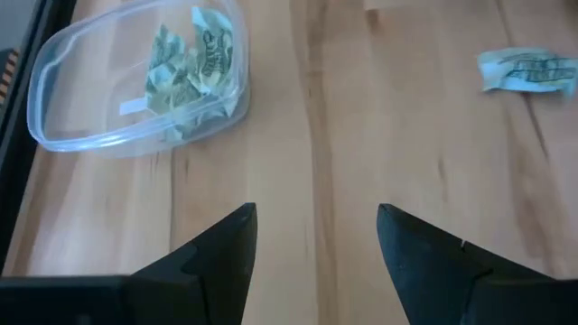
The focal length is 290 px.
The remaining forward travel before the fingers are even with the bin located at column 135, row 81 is 0.151 metres.
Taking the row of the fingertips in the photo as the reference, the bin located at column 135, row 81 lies above it.
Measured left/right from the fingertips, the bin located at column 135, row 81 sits 0.139 metres left.
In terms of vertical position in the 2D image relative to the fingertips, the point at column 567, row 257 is further down.
